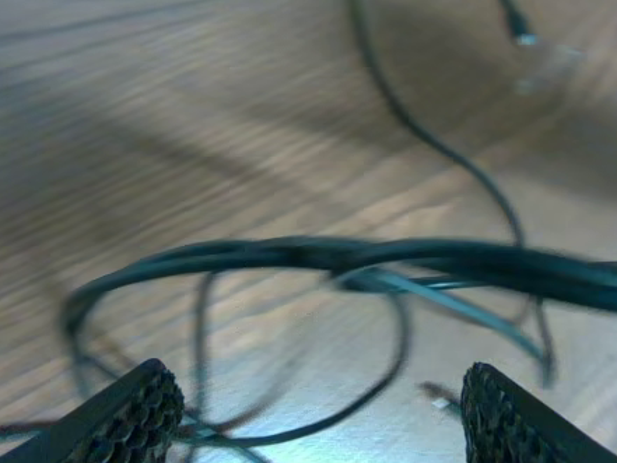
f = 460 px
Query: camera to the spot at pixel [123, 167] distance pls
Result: 25.3 centimeters
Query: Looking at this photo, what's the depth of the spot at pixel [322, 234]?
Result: 27.4 centimeters
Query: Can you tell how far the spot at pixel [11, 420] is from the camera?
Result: 21.2 centimeters
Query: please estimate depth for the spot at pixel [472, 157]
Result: 31.7 centimeters
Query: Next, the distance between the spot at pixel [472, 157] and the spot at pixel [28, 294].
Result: 28.2 centimeters
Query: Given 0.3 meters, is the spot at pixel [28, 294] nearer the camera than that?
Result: Yes
